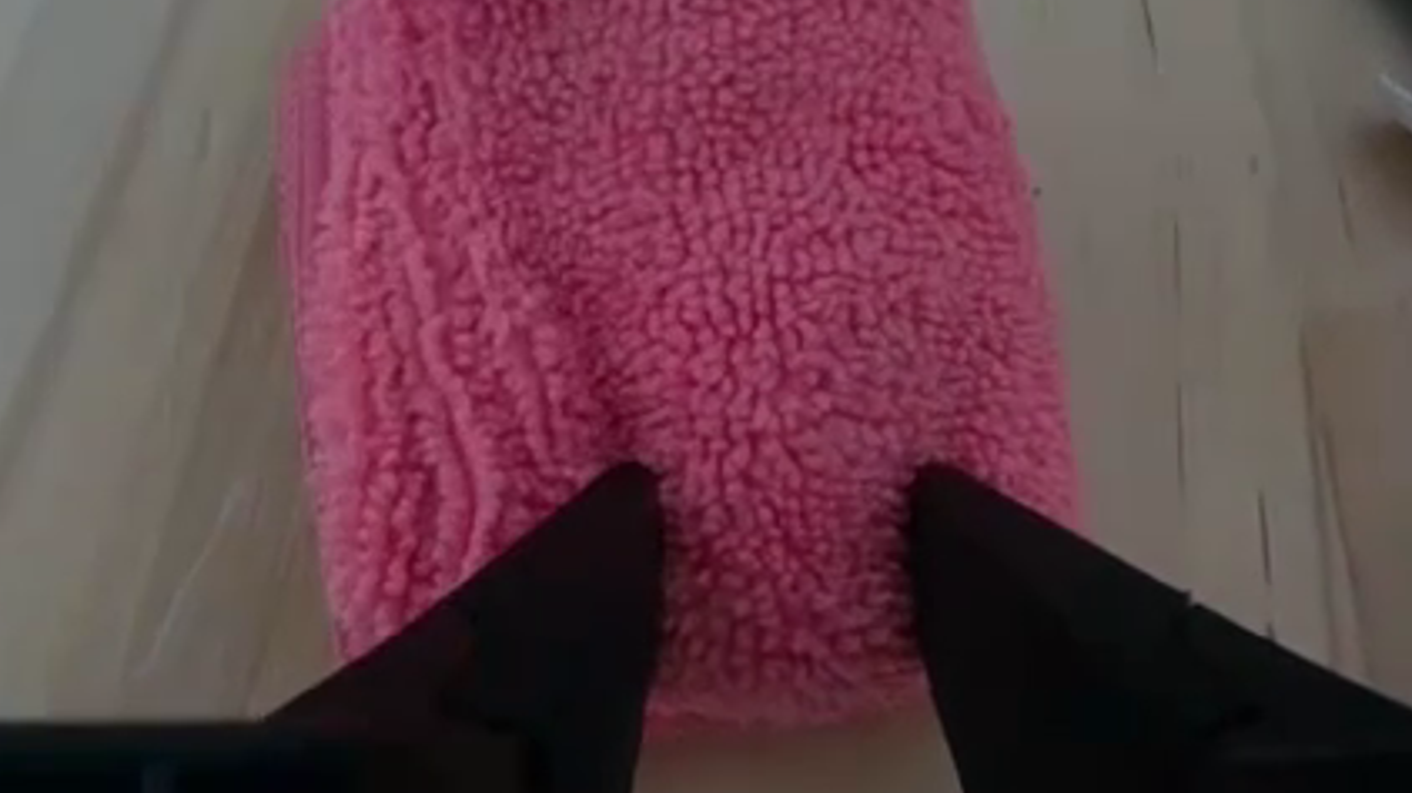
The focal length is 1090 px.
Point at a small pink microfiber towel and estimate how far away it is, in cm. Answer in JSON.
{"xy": [664, 239], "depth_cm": 10.9}
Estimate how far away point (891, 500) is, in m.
0.103
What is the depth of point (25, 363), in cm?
13.8
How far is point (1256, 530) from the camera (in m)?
0.127
